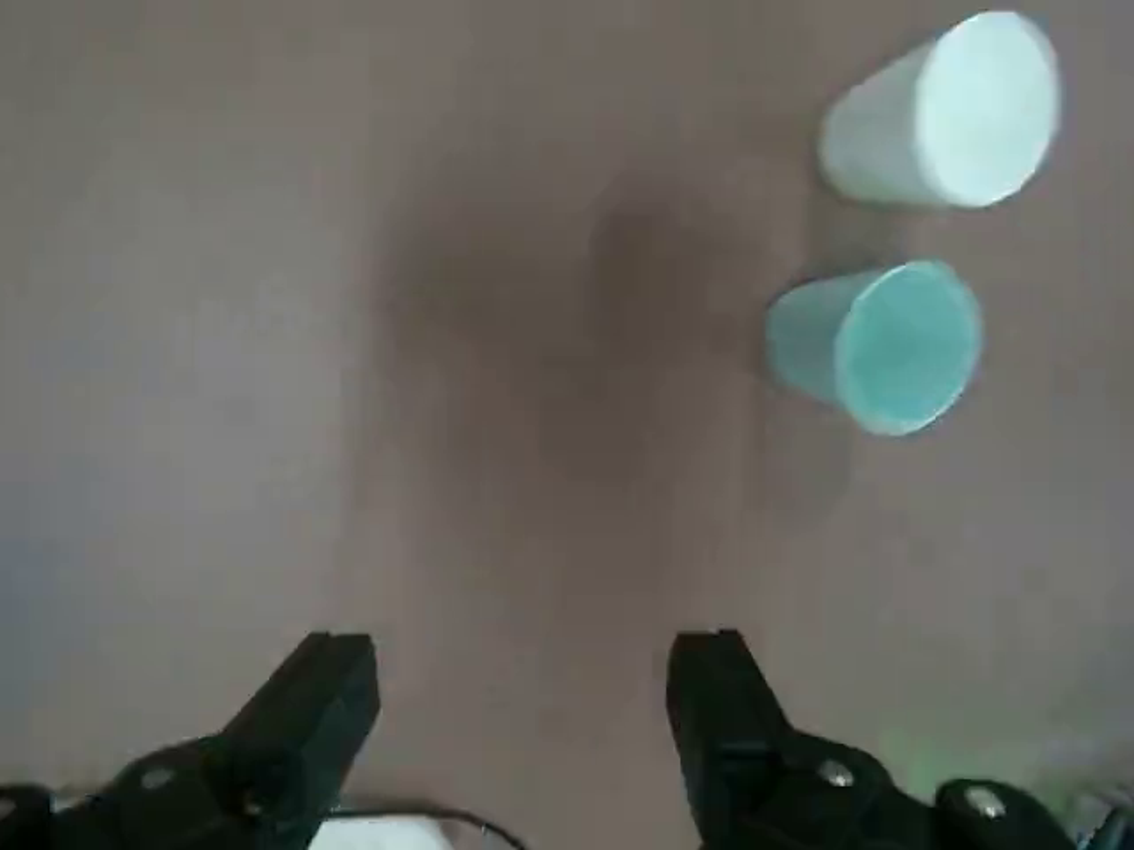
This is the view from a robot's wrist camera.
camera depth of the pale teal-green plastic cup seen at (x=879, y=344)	0.347 metres
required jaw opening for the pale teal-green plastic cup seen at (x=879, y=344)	0.099 metres
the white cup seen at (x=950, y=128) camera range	0.291 metres
